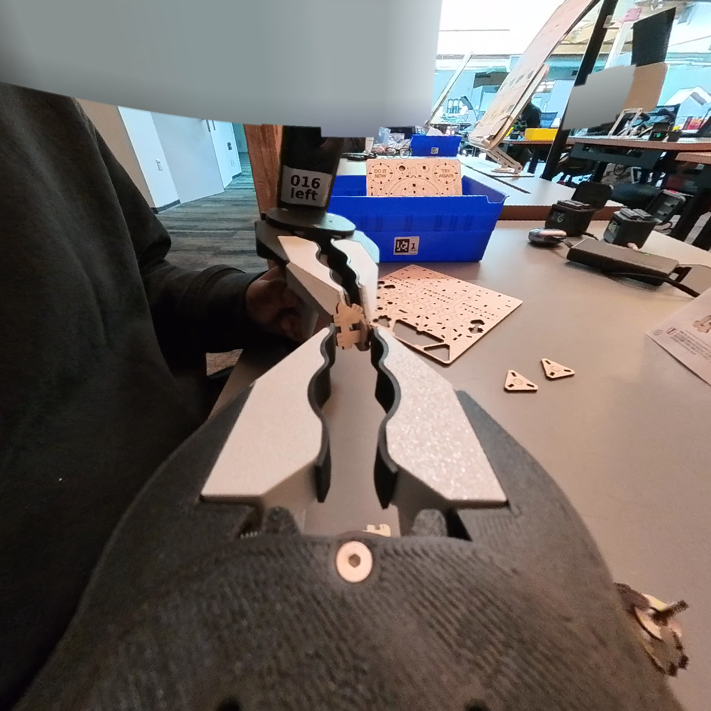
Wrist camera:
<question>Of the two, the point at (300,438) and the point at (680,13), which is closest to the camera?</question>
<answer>point at (300,438)</answer>
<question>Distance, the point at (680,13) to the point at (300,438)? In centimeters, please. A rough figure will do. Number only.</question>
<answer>777</answer>
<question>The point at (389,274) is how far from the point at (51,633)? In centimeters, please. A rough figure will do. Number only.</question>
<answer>45</answer>
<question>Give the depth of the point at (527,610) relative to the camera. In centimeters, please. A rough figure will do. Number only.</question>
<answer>4</answer>
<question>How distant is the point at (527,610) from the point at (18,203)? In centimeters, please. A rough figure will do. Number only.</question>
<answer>28</answer>
